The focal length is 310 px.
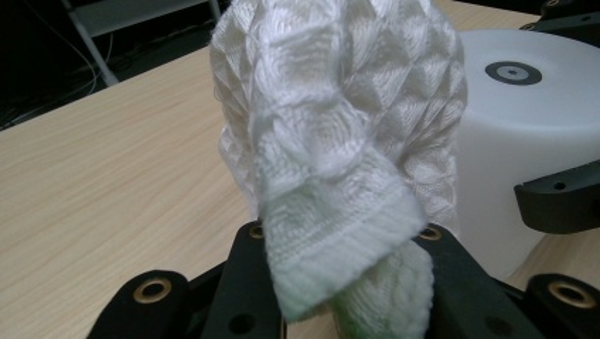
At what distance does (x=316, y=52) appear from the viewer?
6.7cm

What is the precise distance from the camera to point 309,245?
5.8cm

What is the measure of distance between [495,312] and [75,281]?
0.808 ft

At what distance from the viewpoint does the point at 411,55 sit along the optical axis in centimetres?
8.1

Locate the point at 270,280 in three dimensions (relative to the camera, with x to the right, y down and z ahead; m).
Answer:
(-0.006, 0.024, 0.066)

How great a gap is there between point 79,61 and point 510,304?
7.235ft

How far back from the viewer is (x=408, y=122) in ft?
0.278

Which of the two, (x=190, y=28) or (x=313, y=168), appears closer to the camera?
(x=313, y=168)

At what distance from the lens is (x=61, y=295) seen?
20.0 centimetres

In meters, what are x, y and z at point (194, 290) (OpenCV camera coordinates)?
(-0.025, 0.028, 0.071)

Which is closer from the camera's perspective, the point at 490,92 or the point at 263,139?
the point at 263,139

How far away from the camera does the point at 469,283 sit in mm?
62

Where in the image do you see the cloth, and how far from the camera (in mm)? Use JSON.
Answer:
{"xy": [340, 175], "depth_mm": 61}

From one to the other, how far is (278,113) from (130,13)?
6.595ft

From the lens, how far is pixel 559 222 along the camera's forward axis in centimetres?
10.3

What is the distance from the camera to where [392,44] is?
78mm

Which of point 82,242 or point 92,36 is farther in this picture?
point 92,36

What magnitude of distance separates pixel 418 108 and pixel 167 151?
0.263 m

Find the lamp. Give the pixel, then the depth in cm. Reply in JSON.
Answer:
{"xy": [522, 133], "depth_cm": 9.8}
